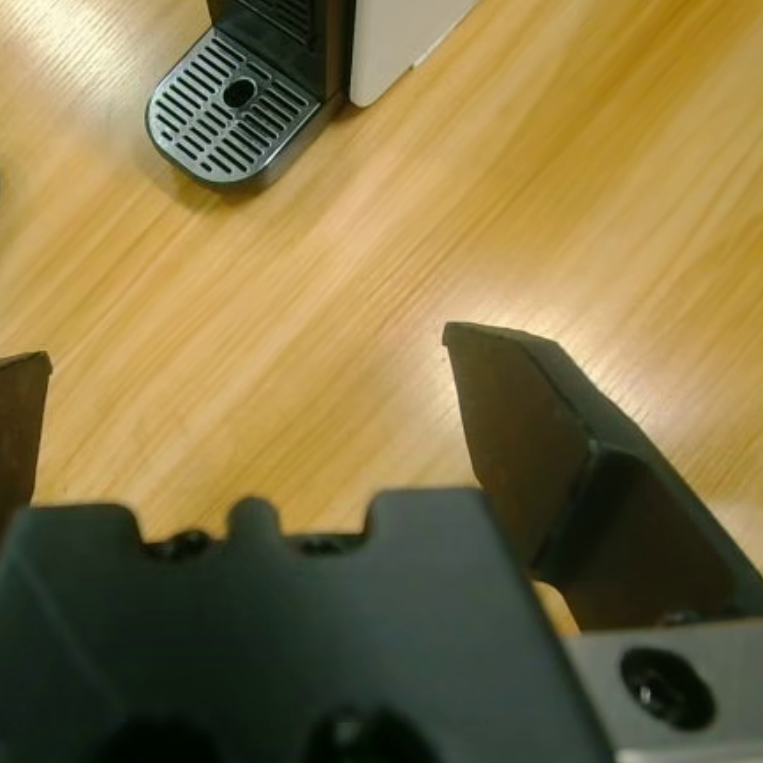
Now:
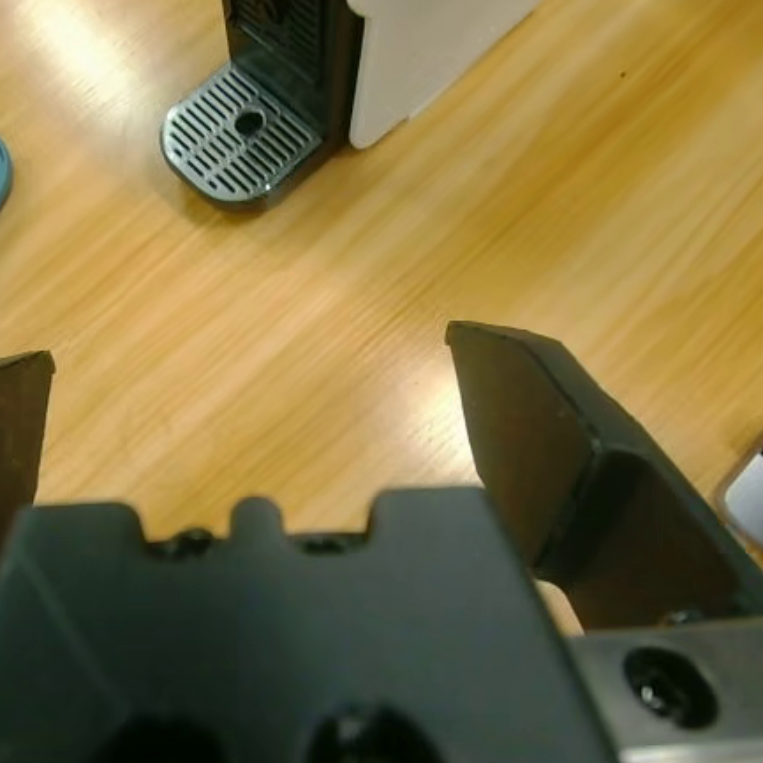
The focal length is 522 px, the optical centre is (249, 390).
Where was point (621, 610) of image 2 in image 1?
on the gripper
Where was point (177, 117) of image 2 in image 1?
[161, 95]
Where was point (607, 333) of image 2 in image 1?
[647, 289]
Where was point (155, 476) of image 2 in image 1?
[176, 482]
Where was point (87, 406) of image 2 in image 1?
[100, 414]
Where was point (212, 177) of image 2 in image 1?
[204, 157]
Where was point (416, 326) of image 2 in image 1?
[438, 297]
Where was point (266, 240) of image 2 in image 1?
[269, 219]
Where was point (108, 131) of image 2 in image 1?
[92, 118]
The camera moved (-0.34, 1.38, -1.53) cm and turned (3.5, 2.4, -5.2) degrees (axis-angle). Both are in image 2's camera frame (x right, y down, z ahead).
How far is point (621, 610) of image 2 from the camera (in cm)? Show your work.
In image 1: it moves with the camera, so can't triangulate
Estimated depth: about 7.5 cm
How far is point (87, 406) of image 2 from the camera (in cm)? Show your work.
In image 1: (100, 414)
Lens distortion: small
With the camera's turn undone = (100, 414) rotated by (-3.5, -2.4, 5.2) degrees = (72, 432)
Shift in y = 432 - 406 = 26 px
Pixels from centre = 432 - 390 = 42 px
Depth = (focal length * move down - pixels from centre * move ahead) / shift = (522 * 1.38 - 42 * (-1.53)) / 26 = (720.36 - (-64.26)) / 26 = 784.62 / 26 = 30.2 cm
